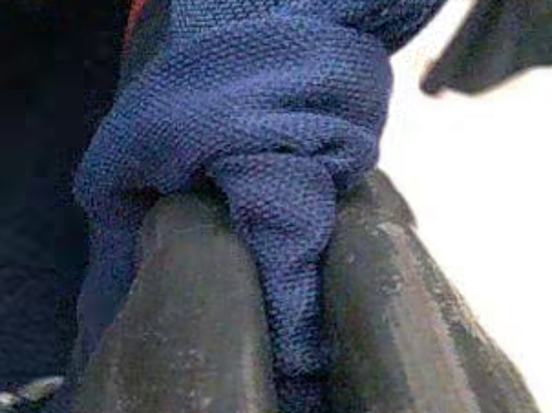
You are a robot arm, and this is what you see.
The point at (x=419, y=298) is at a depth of 3 in.
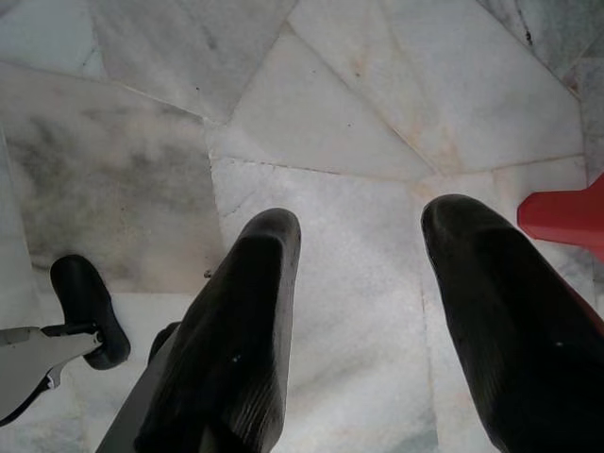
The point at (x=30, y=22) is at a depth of 22 in.
